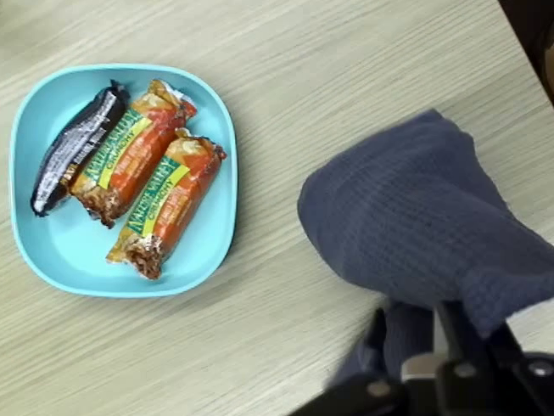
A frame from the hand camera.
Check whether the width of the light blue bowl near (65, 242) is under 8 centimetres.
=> no
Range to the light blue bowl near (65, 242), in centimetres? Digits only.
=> 53.0
